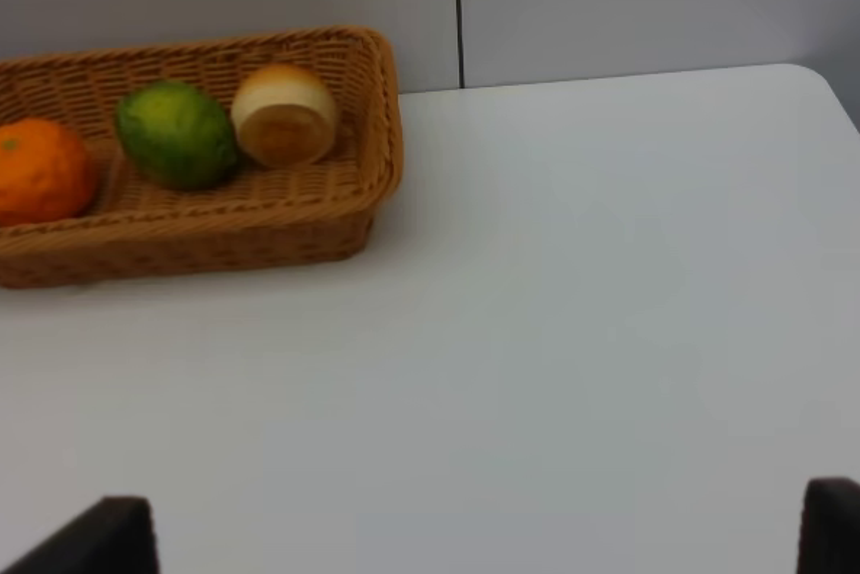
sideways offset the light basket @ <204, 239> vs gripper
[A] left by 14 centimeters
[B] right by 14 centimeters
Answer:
A
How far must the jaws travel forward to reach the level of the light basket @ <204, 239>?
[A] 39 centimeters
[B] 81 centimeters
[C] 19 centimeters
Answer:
A
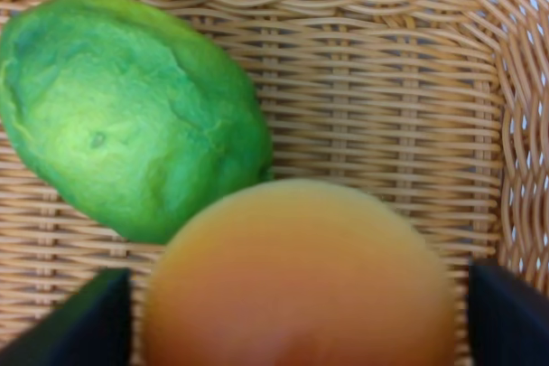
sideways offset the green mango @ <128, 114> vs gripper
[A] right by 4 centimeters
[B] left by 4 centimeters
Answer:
B
